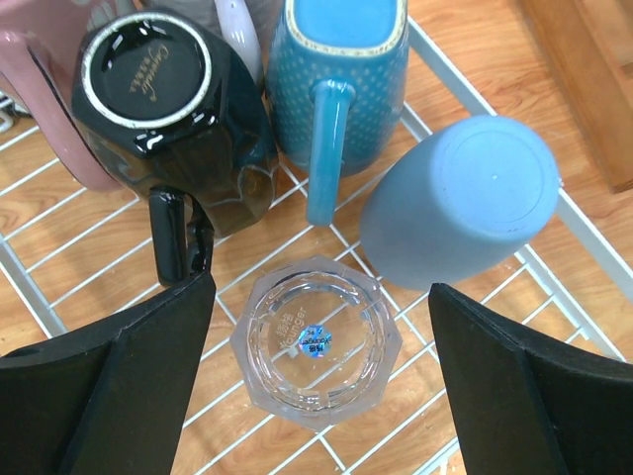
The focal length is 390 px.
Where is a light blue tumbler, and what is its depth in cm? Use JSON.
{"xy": [471, 193], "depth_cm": 14.4}
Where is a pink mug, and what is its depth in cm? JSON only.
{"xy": [43, 32], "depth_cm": 15.8}
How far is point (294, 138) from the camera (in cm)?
21.2
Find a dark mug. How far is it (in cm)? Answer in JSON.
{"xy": [170, 113], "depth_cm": 13.8}
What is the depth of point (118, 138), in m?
0.14
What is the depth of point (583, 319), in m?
0.24
